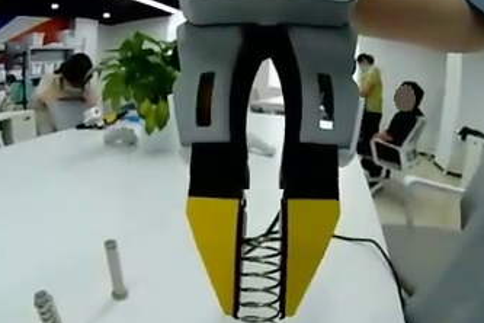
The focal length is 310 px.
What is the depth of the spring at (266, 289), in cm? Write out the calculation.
Real size ~ 1.5 cm
Endpoints: (241, 289), (280, 290)
Apparent size = sqrt((280 - 241)**2 + (290 - 289)**2) = 39 px
Distance = focal length * real size / apparent size = 310 * 1.5 / 39 = 11.9 cm
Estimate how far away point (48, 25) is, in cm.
420.8
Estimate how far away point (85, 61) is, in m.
1.351
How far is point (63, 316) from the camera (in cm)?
21.9
